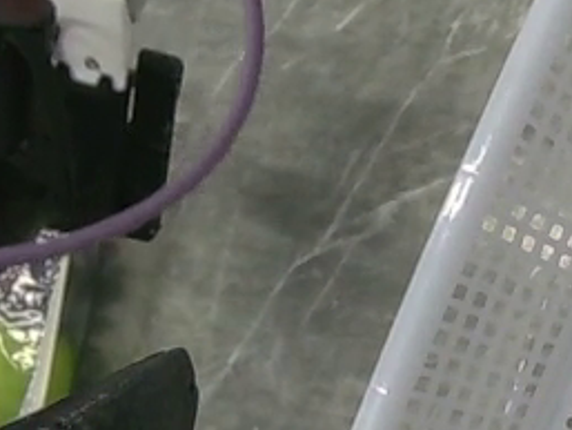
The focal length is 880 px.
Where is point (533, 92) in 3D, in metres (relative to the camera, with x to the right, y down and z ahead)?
(0.100, -0.050, 0.348)

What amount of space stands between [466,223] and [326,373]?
184mm

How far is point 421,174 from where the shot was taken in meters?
0.495

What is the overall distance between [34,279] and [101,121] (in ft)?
0.829

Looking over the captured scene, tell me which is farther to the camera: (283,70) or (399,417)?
(283,70)

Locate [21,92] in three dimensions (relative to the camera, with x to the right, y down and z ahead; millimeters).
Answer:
(-91, -42, 337)

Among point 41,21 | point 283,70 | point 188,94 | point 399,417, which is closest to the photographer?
point 41,21

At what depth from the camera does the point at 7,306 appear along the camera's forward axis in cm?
59.5

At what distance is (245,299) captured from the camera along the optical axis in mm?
554

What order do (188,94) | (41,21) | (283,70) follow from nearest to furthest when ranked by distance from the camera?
(41,21)
(283,70)
(188,94)

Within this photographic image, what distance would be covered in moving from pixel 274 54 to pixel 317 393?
0.224 meters

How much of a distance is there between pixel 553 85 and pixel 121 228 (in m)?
0.187

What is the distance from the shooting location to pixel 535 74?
34.8 centimetres

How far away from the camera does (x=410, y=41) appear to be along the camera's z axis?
0.524 m

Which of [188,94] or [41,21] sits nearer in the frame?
[41,21]

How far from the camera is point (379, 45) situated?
53.7cm

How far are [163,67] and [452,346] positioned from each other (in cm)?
18.5

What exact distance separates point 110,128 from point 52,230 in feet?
0.202

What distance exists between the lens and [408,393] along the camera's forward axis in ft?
1.160

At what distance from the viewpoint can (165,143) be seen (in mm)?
411

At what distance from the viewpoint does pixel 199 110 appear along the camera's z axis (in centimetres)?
62.0

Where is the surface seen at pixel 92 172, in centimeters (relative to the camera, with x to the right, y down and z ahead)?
(-7.7, -1.7, 38.2)
